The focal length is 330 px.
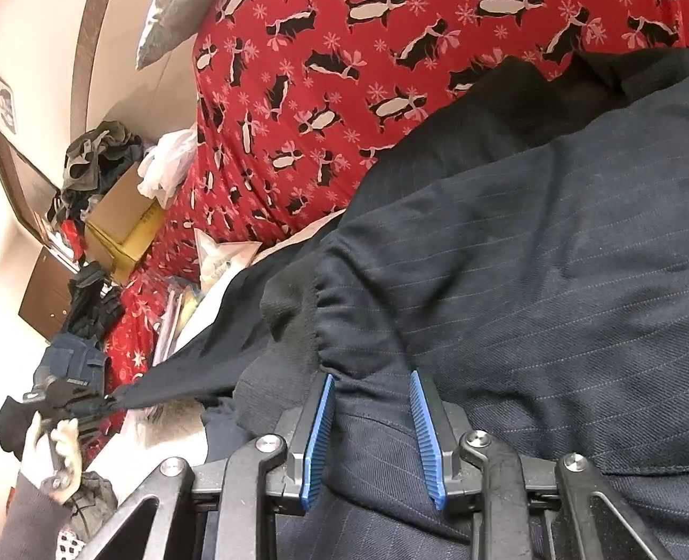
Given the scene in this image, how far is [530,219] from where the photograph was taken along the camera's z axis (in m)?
0.121

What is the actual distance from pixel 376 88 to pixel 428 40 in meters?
0.071

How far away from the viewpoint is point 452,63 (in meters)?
0.221

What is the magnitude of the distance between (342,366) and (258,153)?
0.332 m

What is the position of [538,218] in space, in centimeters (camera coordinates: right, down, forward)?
(8.1, -2.7, 11.8)

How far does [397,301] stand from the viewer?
0.141 m

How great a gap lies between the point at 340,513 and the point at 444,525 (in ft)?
0.131

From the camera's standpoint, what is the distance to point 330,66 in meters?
0.263

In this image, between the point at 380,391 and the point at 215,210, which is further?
the point at 215,210

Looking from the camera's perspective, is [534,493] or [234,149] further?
[234,149]

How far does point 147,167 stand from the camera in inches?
21.88

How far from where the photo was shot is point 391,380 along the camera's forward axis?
12.8cm

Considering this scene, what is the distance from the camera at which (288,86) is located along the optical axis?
0.293 metres

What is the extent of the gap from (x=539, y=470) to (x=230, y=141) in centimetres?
44.0

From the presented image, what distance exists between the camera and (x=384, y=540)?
7.8 cm

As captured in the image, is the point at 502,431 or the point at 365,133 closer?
the point at 502,431

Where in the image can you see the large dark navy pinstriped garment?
(605, 261)

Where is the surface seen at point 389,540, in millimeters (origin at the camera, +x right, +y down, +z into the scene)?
(13, 81, 78)
